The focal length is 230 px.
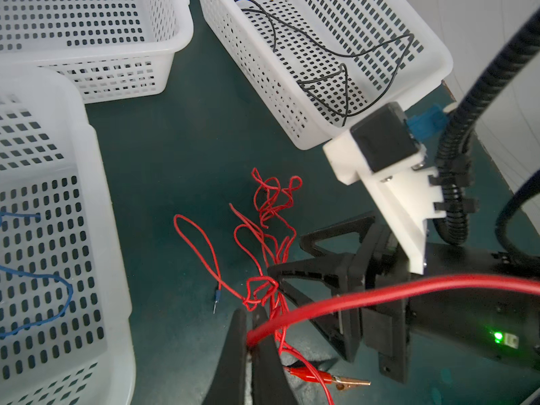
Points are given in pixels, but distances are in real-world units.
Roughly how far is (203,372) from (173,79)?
1.148 ft

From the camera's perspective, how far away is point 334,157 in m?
0.146

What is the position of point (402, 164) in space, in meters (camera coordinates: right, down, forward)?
(0.070, -0.019, 0.130)

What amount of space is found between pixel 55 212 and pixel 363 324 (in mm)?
306

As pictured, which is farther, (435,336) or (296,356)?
(296,356)

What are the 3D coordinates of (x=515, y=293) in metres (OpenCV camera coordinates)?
(0.135, 0.047, 0.144)

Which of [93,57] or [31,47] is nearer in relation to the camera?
[93,57]

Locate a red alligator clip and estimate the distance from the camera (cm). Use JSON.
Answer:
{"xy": [308, 377], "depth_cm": 26.4}

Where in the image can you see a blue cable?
(30, 277)

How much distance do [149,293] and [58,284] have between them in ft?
0.286

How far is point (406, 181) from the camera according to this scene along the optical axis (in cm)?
13.9

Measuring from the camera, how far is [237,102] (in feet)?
1.109

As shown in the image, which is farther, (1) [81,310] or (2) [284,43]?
(2) [284,43]

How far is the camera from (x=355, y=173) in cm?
14.3

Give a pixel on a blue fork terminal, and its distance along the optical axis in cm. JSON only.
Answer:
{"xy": [216, 295], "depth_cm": 25.9}

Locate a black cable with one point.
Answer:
[343,86]

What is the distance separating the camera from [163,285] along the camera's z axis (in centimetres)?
24.4

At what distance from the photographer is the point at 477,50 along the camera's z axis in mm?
496

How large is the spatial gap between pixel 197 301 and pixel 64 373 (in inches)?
4.96

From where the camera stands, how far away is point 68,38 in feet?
0.905

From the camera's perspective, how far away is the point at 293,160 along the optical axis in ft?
1.121
